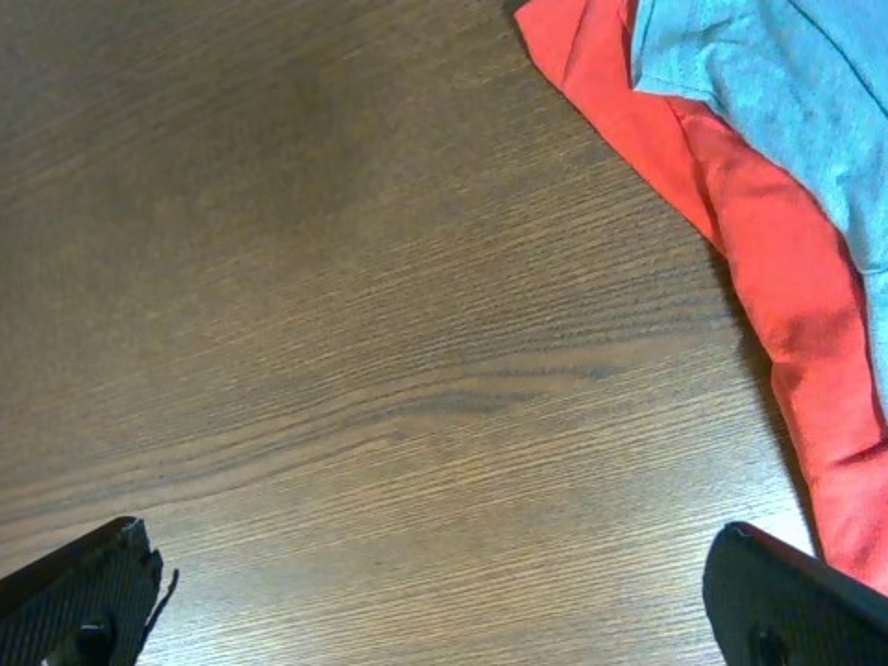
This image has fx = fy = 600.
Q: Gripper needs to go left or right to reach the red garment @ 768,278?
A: right
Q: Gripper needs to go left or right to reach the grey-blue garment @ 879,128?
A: right
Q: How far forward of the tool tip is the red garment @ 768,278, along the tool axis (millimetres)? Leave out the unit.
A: 142
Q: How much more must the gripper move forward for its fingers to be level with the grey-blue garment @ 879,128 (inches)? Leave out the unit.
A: 5.8
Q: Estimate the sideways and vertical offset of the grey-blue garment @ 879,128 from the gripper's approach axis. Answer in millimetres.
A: right: 156; up: 49
